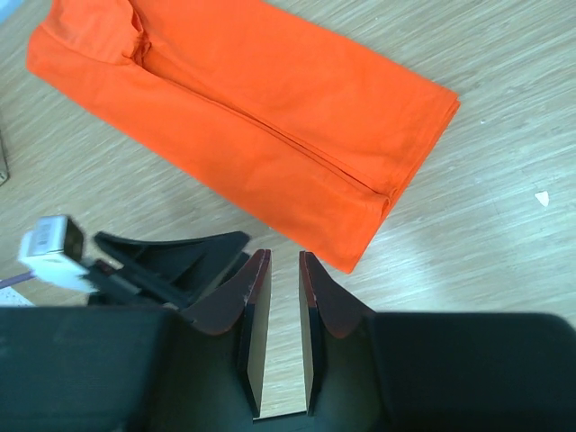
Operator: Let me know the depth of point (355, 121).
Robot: 374 mm
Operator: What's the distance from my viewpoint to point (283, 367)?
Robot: 434 mm
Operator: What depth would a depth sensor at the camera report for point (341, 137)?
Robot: 380 mm
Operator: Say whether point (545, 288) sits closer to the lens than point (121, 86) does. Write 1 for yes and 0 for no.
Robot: 1
